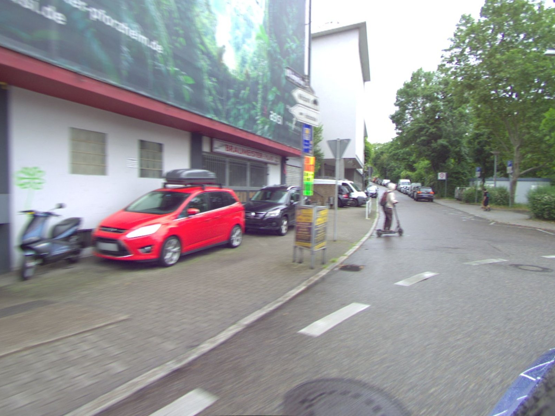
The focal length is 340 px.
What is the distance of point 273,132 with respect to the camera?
14605 mm

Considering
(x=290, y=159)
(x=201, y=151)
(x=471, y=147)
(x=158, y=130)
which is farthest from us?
(x=471, y=147)

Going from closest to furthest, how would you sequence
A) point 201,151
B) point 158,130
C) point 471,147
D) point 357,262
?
point 357,262 → point 158,130 → point 201,151 → point 471,147

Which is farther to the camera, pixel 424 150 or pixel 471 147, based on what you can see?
pixel 424 150

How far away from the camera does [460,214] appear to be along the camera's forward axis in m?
22.5

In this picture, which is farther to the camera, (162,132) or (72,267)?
(162,132)

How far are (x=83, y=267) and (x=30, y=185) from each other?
183 centimetres

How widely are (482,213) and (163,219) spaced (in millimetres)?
23122

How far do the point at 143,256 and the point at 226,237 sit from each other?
113 inches

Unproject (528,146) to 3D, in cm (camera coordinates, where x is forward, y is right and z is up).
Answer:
(2602, 1803, 426)

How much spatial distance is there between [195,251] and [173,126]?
4.16m

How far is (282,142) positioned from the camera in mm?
15602

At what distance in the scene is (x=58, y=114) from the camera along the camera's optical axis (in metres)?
6.82

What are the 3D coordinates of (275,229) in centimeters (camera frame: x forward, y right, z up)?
(1189, -9, -72)

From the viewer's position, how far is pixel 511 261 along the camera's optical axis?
8.51 metres

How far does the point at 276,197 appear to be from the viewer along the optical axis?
1488cm

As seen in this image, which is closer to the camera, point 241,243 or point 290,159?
point 241,243

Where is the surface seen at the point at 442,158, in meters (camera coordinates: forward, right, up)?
(48.64, 22.47, 6.48)

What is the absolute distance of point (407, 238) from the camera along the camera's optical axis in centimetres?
1220

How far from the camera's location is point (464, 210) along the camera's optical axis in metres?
25.9

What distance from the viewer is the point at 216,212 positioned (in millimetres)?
8574

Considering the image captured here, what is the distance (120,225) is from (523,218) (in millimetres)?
21471

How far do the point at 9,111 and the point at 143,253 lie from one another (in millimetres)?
3437
